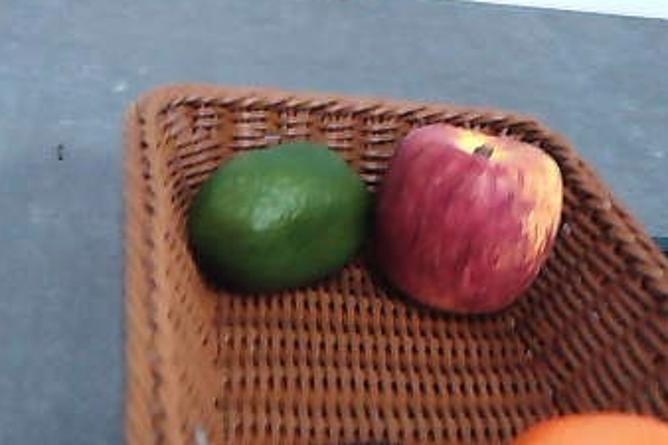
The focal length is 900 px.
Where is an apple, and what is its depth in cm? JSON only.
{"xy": [467, 196], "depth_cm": 33.2}
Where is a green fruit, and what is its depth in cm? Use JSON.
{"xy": [277, 220], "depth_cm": 33.6}
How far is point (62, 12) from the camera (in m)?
0.614
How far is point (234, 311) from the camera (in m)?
0.358
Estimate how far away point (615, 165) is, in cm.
53.3
